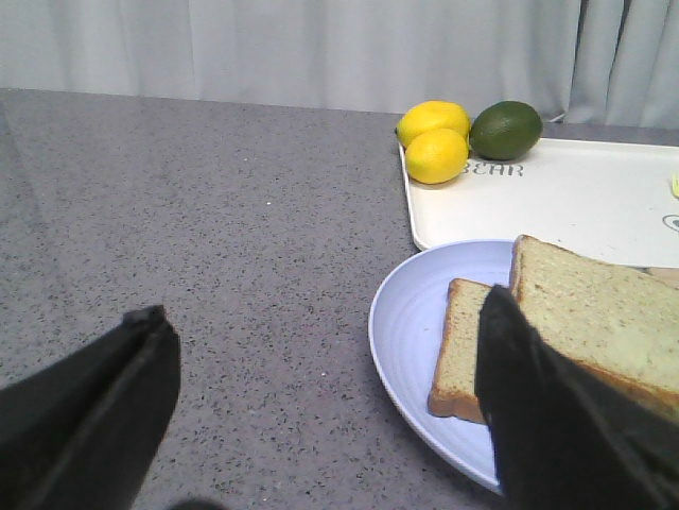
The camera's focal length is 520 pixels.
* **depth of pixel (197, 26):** 68.5 cm.
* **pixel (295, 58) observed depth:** 71.2 cm.
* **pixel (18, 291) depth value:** 39.2 cm.
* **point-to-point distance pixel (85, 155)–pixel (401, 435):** 47.4 cm.
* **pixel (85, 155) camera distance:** 58.7 cm.
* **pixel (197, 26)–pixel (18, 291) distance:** 43.2 cm.
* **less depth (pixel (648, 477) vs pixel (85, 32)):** Pixel (648, 477).
